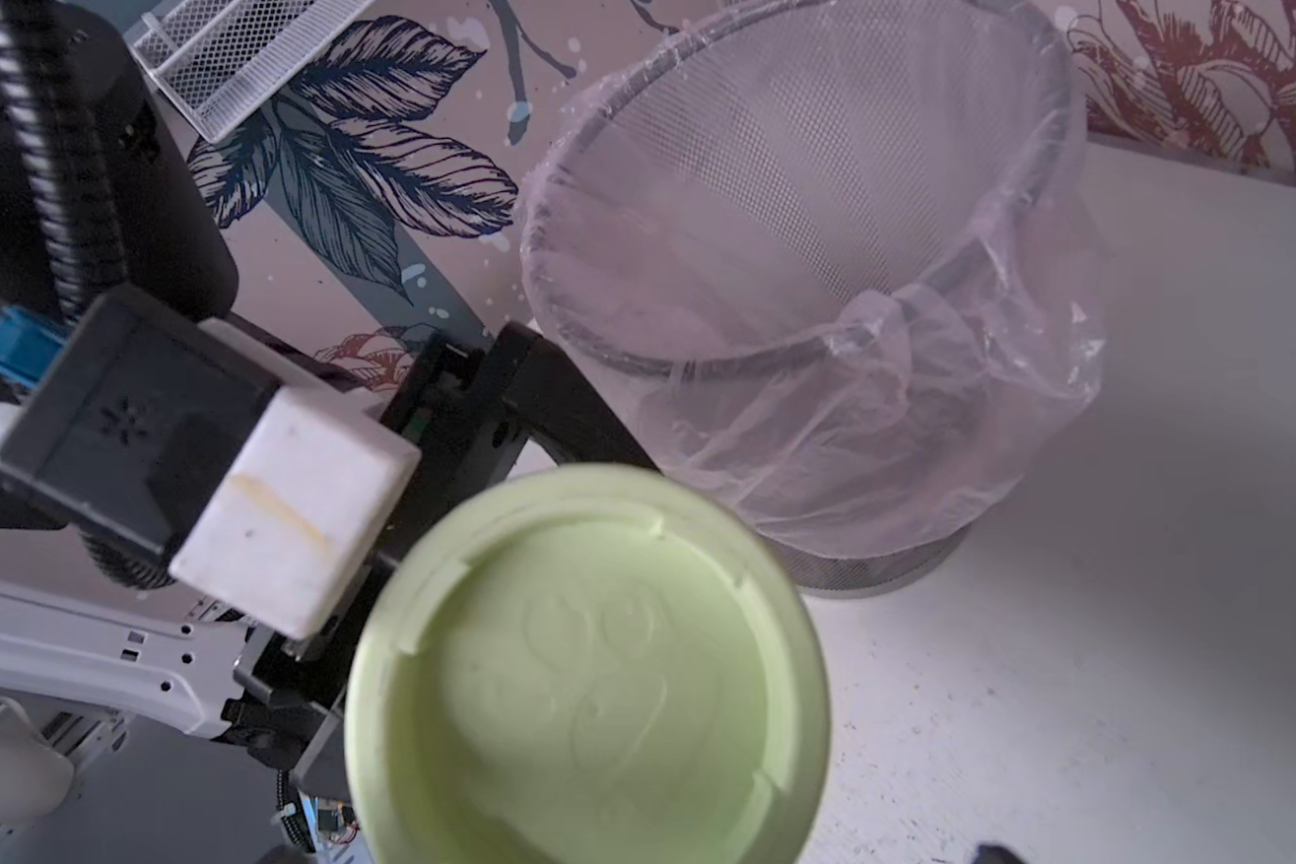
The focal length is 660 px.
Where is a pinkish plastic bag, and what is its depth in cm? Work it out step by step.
Position in the image: (961, 408)
Edges: (529, 302), (1099, 246)
Span in pixels = sqrt((1099 - 529)^2 + (302 - 246)^2) = 573 px
True span: about 22.5 cm
Depth = focal length * true span / span in pixels = 660 * 22.5 / 573 = 25.9 cm
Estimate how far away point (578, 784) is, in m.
0.114
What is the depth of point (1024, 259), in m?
0.222
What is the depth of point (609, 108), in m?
0.365
